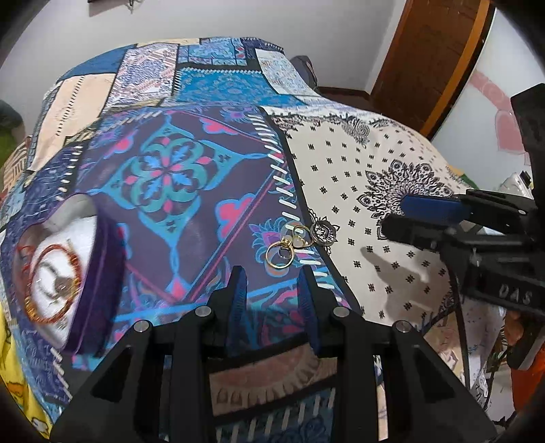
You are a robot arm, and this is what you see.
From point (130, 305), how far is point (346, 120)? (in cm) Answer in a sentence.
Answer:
They're about 29.4 cm apart.
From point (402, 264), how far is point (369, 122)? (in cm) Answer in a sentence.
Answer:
They're about 19.9 cm apart.
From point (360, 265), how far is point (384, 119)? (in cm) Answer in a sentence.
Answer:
They're about 24.0 cm apart.
